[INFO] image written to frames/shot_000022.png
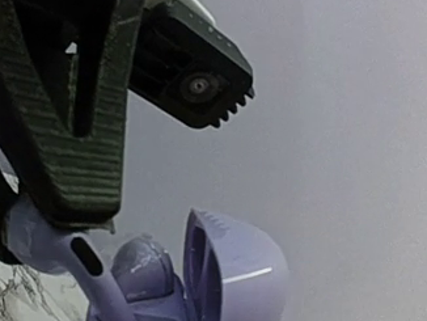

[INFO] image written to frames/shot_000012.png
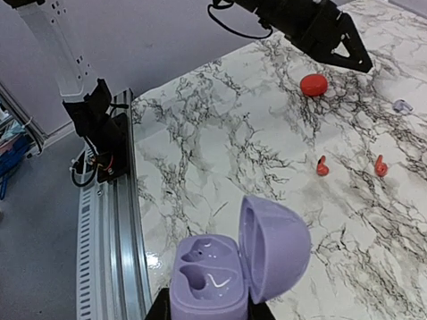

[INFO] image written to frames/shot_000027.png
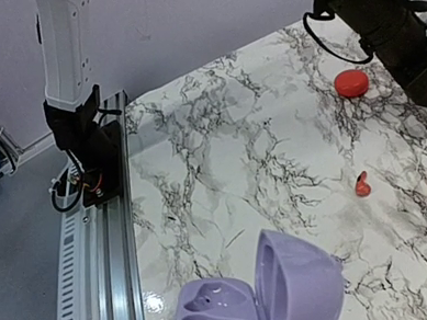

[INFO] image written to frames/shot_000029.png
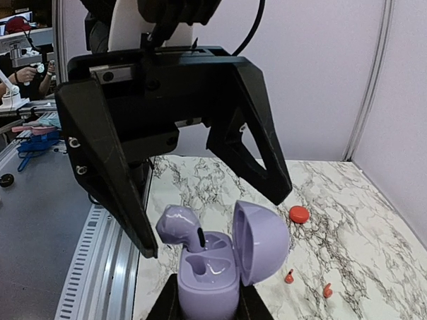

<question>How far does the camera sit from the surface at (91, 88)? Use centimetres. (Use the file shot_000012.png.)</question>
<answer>49.6</answer>
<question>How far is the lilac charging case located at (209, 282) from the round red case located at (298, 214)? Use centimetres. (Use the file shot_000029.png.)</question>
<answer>50.8</answer>
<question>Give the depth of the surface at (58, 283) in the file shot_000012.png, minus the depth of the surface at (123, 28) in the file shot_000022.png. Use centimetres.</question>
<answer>32.7</answer>
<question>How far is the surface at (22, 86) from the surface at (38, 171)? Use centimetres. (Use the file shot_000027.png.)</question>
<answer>18.2</answer>
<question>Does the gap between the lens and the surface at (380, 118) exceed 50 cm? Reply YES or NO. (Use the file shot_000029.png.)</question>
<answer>YES.</answer>
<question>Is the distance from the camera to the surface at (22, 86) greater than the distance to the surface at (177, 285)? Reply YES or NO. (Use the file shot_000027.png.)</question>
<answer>YES.</answer>
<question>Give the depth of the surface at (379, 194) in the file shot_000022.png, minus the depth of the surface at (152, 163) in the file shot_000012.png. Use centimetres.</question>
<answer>10.2</answer>
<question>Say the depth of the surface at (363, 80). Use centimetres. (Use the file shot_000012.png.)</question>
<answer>47.9</answer>
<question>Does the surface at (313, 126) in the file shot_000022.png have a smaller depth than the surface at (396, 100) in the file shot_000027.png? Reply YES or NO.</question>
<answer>NO.</answer>
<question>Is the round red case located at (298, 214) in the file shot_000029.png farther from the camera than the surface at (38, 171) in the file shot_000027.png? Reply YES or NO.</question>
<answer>NO.</answer>
